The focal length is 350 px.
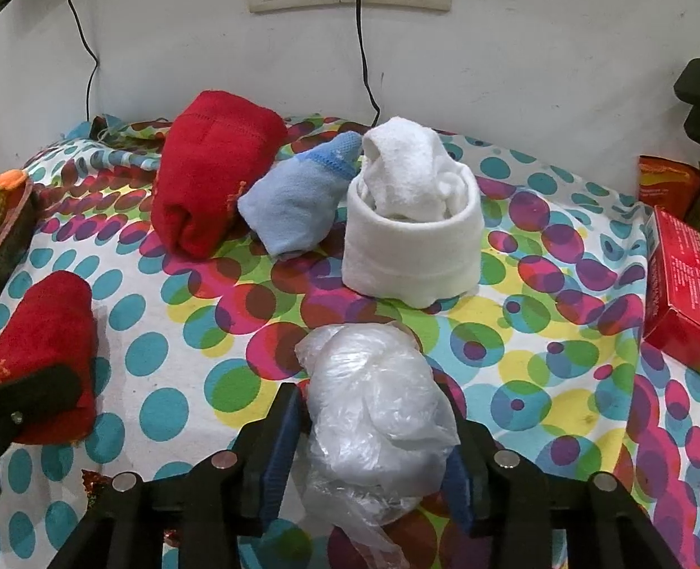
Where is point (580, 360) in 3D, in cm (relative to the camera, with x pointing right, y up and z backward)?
(9.6, -3.0, -11.8)

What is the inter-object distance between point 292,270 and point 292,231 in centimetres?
2.3

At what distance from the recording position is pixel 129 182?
0.254 metres

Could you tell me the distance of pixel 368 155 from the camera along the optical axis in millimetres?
118

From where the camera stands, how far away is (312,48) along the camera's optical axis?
0.804ft

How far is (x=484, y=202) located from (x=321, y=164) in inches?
4.16

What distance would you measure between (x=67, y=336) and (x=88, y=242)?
0.404ft

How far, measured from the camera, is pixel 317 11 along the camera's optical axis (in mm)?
218

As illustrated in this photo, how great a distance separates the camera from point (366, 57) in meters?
0.240

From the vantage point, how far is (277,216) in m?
0.155

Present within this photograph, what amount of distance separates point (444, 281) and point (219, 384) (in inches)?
4.02

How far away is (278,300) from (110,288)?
0.359 ft

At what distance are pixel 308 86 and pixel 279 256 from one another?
0.198m

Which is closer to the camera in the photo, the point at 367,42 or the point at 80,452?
the point at 80,452

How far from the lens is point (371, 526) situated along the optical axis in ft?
0.261

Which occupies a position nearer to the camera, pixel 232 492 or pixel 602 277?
pixel 232 492

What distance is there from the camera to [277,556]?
8.5cm

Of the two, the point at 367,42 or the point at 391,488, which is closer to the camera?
the point at 391,488

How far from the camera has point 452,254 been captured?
12.7 centimetres

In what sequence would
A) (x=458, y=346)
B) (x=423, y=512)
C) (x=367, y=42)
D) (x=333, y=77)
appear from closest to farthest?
(x=423, y=512)
(x=458, y=346)
(x=367, y=42)
(x=333, y=77)

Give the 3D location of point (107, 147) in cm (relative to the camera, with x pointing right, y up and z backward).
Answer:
(-25.1, 14.6, -27.4)

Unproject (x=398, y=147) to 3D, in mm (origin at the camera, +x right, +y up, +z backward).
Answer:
(16, 46, -109)

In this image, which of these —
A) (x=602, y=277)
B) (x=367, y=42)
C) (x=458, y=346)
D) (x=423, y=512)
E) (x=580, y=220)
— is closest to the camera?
(x=423, y=512)
